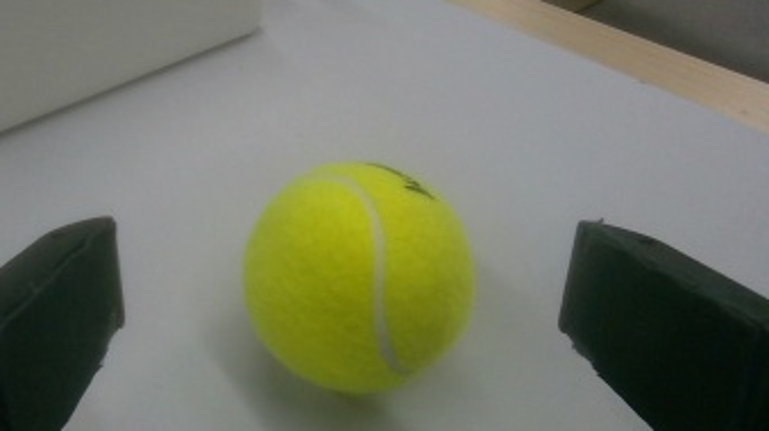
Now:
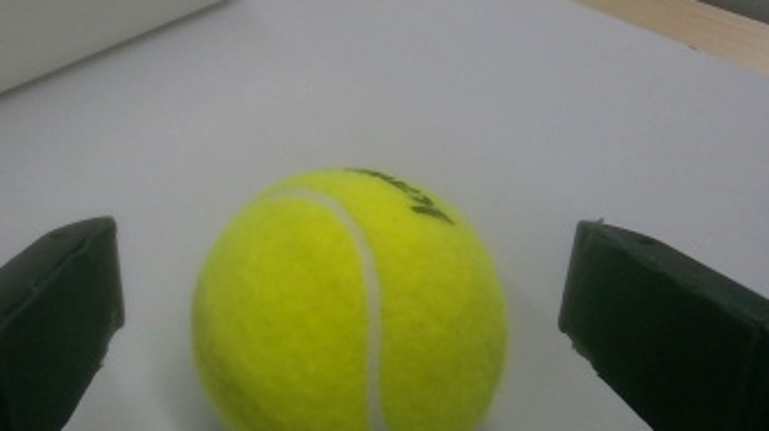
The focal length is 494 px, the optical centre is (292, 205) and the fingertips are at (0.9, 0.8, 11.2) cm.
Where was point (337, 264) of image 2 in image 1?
[353, 219]
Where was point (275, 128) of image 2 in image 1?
[292, 141]
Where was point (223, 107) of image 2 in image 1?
[247, 124]
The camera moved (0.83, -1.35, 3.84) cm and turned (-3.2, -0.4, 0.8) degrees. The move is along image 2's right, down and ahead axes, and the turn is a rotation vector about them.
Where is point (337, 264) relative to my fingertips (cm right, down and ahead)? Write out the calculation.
In image 1: (353, 219)
Lens distortion: small
Corrected for the turn = (353, 219) rotated by (3.2, 0.4, -0.8) degrees = (357, 191)
Shift in y = 191 - 264 = -73 px
Pixels from centre = 191 - 205 = -14 px
Depth = (focal length * move down - pixels from centre * move ahead) / shift = (494 * (-1.35) - (-14) * 3.84) / (-73) = (-666.9 - (-53.76)) / (-73) = -613.14 / (-73) = 8.4 cm
Right of the camera = (x - centre x) * depth / focal length = (337 - 292) * 8.4 / 494 = 0.8 cm
Down from the camera = (y - centre y) * depth / focal length = (264 - 205) * 8.4 / 494 = 1.0 cm
From the fingertips = (right, down, depth) - fingertips = (0.8, 1.0, 8.4) - (0.9, 0.8, 11.2) = (-0.1, 0.2, -2.8) cm
Between the fingers? maybe
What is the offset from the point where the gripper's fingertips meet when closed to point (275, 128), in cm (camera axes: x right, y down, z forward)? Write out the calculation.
In image 1: (292, 141)
Lens distortion: small
Corrected for the turn = (292, 141) rotated by (3.2, 0.4, -0.8) degrees = (294, 113)
Shift in x = 294 - 275 = 19 px
Pixels from centre = 294 - 292 = 2 px
Depth = (focal length * move right - pixels from centre * move ahead) / shift = (494 * 0.83 - 2 * 3.84) / 19 = (410.02 - 7.68) / 19 = 402.34 / 19 = 21.2 cm
Right of the camera = (x - centre x) * depth / focal length = (275 - 292) * 21.2 / 494 = -0.7 cm
Down from the camera = (y - centre y) * depth / focal length = (128 - 205) * 21.2 / 494 = -3.3 cm
From the fingertips = (right, down, depth) - fingertips = (-0.7, -3.3, 21.2) - (0.9, 0.8, 11.2) = (-1.6, -4.1, 10.0) cm
Between the fingers? no
